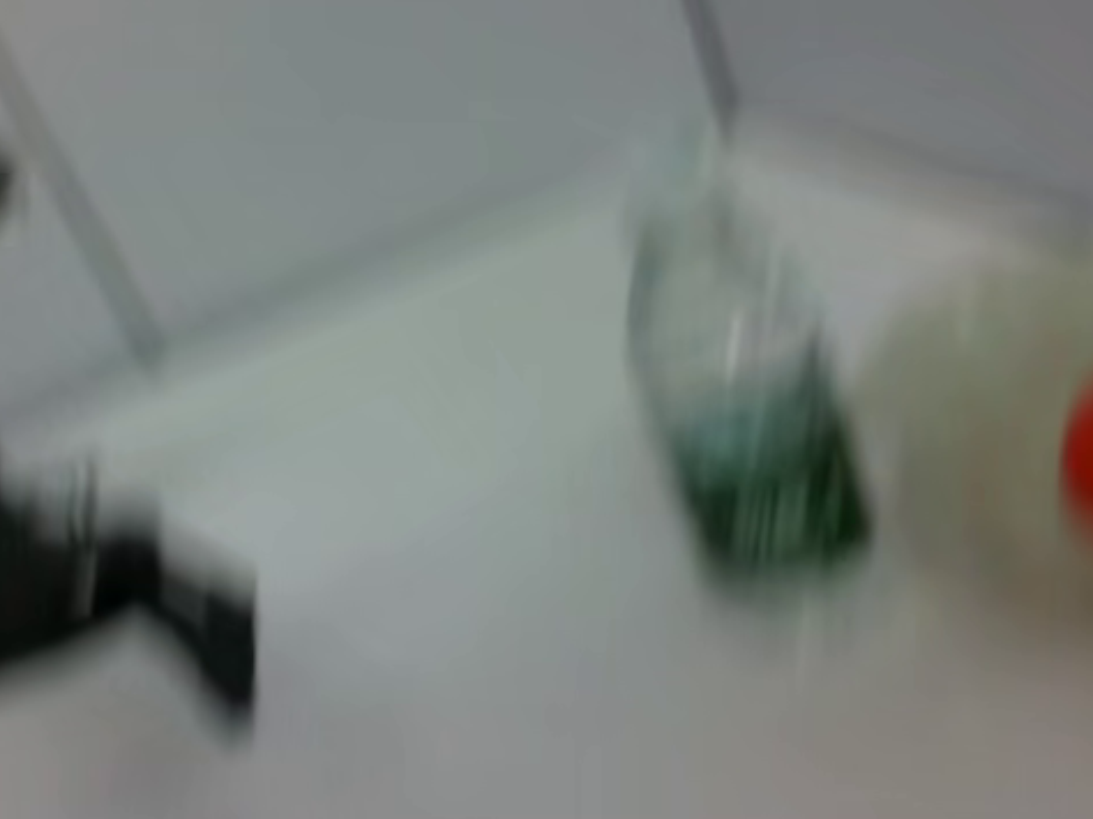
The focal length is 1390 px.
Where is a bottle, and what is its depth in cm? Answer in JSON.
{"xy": [729, 358], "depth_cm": 41.8}
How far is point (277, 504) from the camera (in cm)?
60.9
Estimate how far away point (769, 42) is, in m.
0.850
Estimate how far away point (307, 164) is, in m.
0.866
